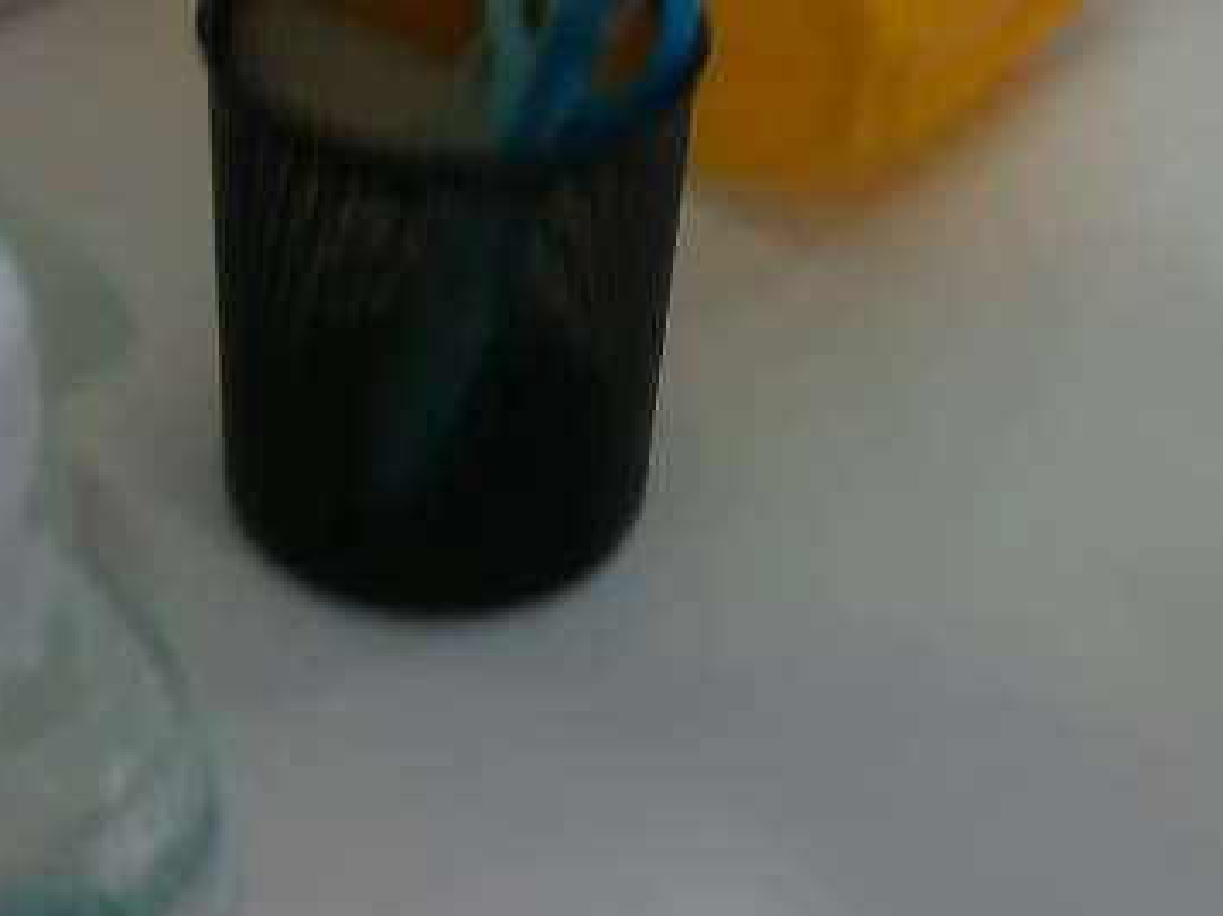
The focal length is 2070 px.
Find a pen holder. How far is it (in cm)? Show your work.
Position in the image: (442, 309)
Edges: (216, 256), (671, 256)
Span in the image = 671 - 216 = 455 px
Actual span ≈ 7.5 cm
Depth = focal length × actual span / span in the image = 2070 × 7.5 / 455 = 34.1 cm
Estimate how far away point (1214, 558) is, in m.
0.39
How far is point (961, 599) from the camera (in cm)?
37.5
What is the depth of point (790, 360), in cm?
42.6
